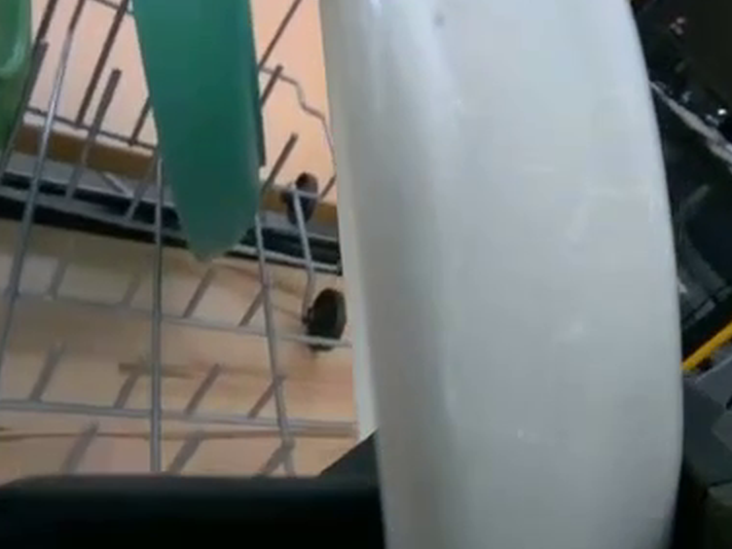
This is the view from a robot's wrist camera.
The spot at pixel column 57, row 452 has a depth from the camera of 33.7 centimetres.
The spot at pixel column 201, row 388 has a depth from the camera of 37.5 centimetres.
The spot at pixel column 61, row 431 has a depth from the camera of 34.4 centimetres.
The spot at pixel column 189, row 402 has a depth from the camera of 39.0 centimetres.
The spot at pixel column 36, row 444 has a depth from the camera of 33.5 centimetres.
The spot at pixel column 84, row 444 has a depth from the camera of 33.1 centimetres.
